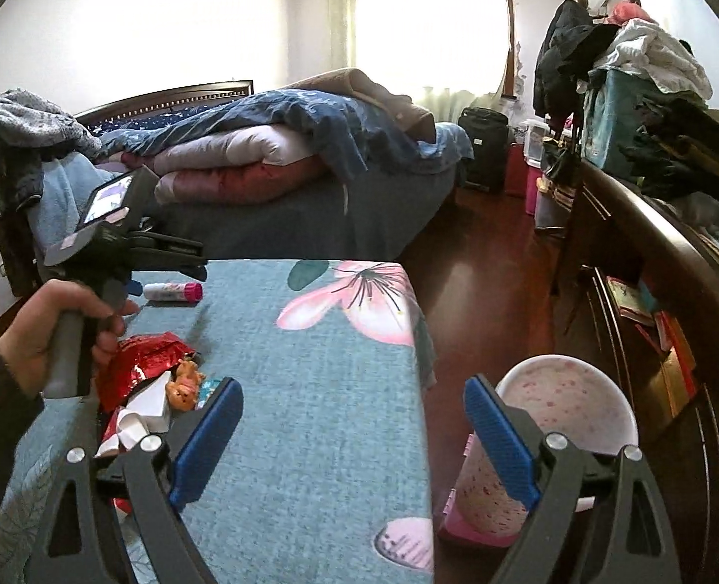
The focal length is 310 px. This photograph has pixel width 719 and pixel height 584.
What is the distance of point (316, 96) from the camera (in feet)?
1.658

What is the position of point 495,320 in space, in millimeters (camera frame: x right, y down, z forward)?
(524, 109, 1094)

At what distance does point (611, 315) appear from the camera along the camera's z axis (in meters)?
0.521

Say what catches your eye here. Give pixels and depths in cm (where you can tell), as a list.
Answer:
- red foil wrapper (143,362): 20.1 cm
- dark wooden cabinet (676,273)
- glue stick (172,293): 32.0 cm
- black suitcase (483,149): 222.5 cm
- speckled white bin (568,412): 36.9 cm
- bed (303,213): 58.3 cm

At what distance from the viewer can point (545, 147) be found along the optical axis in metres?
1.319

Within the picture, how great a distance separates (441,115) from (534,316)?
228.1cm

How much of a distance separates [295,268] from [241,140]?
35.0cm

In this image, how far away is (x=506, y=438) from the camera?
74 mm

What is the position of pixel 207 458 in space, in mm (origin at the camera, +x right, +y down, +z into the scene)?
(-45, 50, 73)

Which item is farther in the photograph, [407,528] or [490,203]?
[490,203]

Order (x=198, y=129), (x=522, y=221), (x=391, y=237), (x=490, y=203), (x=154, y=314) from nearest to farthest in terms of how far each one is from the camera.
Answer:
(x=154, y=314) → (x=198, y=129) → (x=391, y=237) → (x=522, y=221) → (x=490, y=203)

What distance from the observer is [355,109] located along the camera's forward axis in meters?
0.565

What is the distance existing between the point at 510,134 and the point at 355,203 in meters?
2.340

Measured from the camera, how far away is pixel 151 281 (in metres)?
0.366

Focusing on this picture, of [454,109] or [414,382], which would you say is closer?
[414,382]

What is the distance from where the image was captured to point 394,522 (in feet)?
0.472

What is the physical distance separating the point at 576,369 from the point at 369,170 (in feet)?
2.103

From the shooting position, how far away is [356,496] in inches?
6.29
